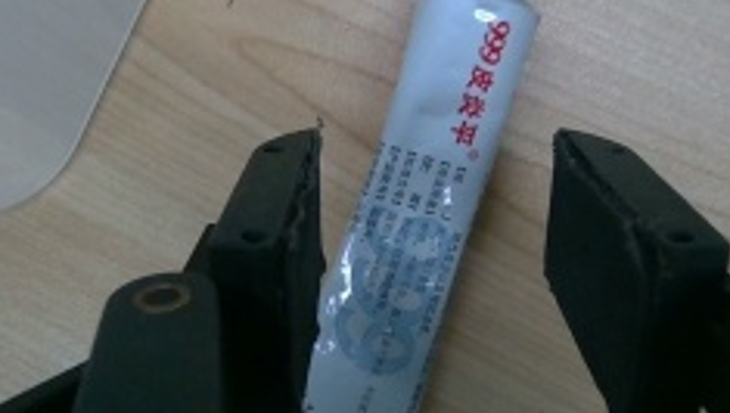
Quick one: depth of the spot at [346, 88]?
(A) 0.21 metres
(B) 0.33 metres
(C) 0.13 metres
C
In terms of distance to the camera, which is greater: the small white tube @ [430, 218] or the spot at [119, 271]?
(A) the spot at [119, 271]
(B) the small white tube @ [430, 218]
A
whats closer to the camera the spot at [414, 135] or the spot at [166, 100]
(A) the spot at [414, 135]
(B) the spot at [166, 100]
A
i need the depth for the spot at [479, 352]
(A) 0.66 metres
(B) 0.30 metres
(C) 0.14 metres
C
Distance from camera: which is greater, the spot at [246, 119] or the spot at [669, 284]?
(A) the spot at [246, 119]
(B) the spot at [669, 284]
A
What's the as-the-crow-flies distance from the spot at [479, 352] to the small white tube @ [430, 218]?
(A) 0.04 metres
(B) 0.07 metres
A
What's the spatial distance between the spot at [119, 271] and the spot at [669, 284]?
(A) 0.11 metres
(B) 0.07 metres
A
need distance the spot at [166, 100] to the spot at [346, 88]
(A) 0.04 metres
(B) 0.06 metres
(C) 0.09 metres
A
